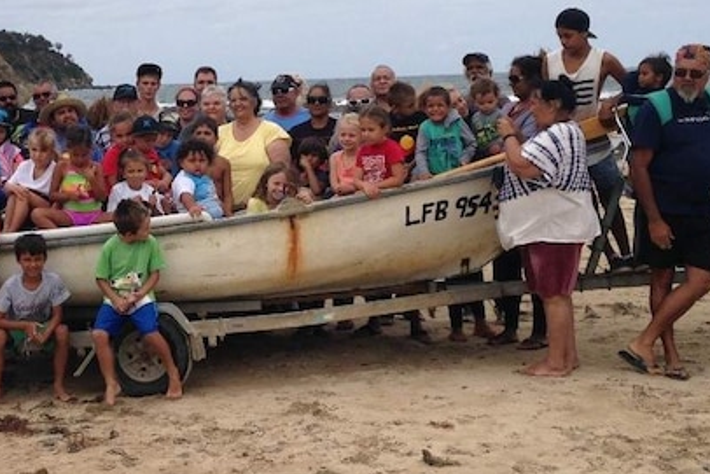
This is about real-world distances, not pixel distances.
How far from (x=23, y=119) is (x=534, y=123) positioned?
330 centimetres

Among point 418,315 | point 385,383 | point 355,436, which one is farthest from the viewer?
point 418,315

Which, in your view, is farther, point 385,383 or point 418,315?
point 418,315

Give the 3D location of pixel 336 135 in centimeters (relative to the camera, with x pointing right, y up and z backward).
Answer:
(-11, 59, -692)

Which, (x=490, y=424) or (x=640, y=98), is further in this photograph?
(x=640, y=98)

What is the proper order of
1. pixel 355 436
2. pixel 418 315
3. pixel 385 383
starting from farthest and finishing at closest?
pixel 418 315
pixel 385 383
pixel 355 436

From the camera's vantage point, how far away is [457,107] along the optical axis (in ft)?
24.7

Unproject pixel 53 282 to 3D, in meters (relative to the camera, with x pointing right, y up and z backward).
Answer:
(-1.55, -0.24, -6.01)

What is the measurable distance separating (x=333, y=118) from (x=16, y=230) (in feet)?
7.63

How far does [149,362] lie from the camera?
6144mm

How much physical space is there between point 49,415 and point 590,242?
2955 mm

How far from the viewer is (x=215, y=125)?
7457 millimetres

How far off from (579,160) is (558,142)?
16 cm

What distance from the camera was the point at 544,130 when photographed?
6153mm

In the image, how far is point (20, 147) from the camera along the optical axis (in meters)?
7.36

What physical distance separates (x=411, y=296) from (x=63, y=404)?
195 centimetres

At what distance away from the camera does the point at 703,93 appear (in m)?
6.28

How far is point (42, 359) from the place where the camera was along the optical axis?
22.8 ft

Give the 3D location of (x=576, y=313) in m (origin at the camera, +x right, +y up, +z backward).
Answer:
(1.51, -0.53, -8.46)

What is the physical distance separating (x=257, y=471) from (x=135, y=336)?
1538 mm

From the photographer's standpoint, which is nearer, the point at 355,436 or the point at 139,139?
the point at 355,436

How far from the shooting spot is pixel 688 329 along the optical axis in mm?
7758

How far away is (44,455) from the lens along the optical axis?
5102mm
